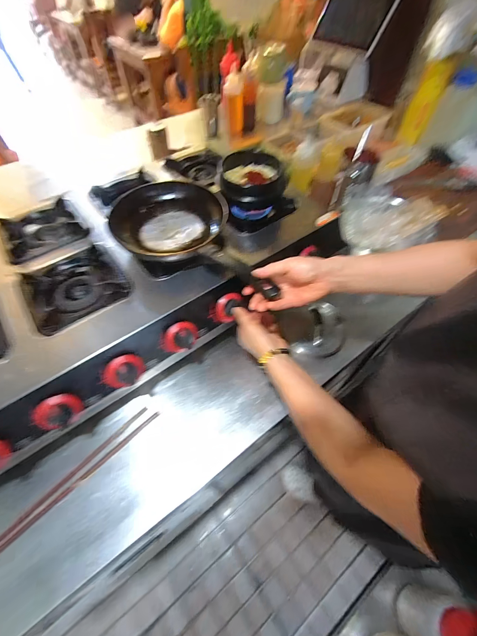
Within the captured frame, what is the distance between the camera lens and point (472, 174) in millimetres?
987

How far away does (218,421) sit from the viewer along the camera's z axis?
0.534 metres

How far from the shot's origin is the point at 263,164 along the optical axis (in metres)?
0.662

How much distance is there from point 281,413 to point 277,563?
85.6 cm

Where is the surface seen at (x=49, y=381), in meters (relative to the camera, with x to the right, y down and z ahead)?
(-0.292, 0.098, 0.426)

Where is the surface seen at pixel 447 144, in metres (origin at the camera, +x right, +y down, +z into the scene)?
(0.741, -0.613, 0.978)

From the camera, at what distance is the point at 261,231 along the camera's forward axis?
626mm

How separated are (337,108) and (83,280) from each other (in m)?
1.234

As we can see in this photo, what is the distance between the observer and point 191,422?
1.747 feet

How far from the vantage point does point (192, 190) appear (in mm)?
626

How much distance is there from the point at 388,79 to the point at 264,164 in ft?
2.921

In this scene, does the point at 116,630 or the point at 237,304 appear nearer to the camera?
the point at 237,304

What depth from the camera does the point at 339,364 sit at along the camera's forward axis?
603 millimetres

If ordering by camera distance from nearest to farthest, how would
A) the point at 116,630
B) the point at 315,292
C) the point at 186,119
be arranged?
1. the point at 315,292
2. the point at 116,630
3. the point at 186,119

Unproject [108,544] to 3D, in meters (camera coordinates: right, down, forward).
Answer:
(-0.199, 0.348, 0.424)

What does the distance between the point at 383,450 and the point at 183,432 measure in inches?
13.82

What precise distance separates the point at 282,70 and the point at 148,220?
95.8cm

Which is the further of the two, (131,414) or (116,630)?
(116,630)

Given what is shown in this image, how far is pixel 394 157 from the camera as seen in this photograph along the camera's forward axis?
1.029m

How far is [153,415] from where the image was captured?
53.0 cm

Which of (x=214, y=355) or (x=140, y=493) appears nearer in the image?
(x=140, y=493)

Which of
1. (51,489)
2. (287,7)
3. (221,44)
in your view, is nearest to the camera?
(51,489)

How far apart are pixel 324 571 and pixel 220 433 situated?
0.896m
